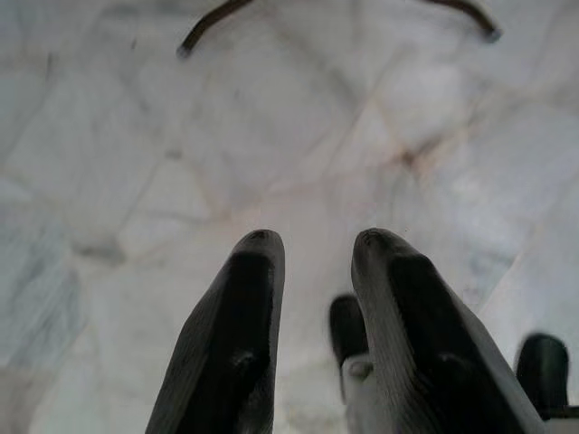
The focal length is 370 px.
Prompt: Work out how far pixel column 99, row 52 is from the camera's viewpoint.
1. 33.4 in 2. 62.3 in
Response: 1

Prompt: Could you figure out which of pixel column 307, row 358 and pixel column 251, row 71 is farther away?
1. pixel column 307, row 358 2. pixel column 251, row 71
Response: 2

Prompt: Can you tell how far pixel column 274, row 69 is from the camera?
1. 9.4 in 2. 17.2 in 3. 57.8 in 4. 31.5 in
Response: 4

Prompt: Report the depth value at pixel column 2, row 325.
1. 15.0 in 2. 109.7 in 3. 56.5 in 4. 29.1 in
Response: 4

